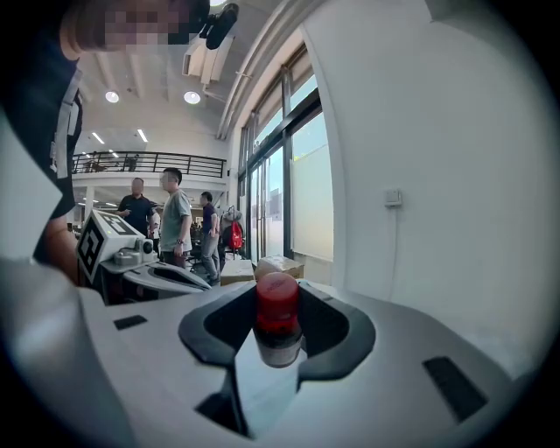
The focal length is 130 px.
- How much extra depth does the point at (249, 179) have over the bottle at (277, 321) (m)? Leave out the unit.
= 3.09
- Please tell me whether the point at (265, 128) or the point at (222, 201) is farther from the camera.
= point at (222, 201)
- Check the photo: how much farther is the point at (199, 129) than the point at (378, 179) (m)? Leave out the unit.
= 3.42
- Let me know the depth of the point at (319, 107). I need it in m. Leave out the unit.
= 1.26
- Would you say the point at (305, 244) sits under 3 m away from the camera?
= Yes
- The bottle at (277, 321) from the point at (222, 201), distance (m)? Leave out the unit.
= 5.16
